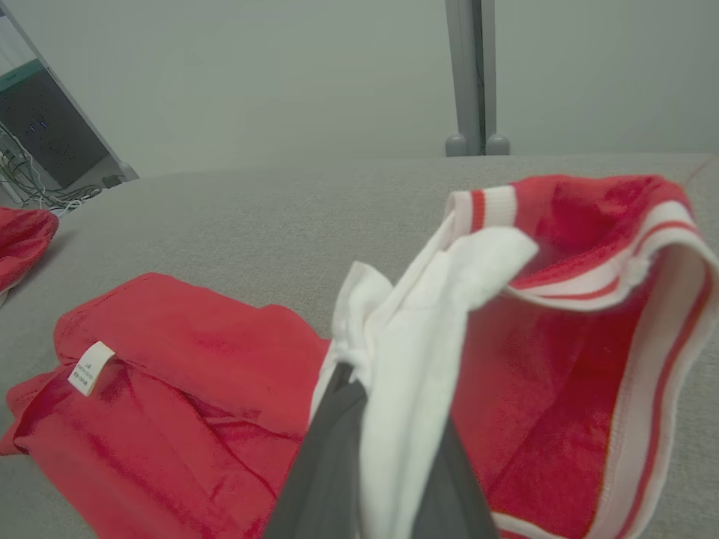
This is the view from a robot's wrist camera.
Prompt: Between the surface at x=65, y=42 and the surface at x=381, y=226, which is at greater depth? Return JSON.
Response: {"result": "surface at x=65, y=42"}

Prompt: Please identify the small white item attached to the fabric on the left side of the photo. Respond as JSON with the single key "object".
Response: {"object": "fabric label"}

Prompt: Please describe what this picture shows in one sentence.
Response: The picture shows red fabric with striped trim lying on a grey surface, with a piece of white fabric raised at a dark gripper in the foreground and a pale wall or panel behind.

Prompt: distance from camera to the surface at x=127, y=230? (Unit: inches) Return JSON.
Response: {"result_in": 17.2}

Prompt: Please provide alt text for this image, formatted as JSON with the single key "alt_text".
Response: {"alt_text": "A dark gripper in front of white fabric and red cloth with red-and-white striped trim, on a grey surface."}

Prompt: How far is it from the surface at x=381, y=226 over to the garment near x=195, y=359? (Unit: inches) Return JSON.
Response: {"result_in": 6.5}

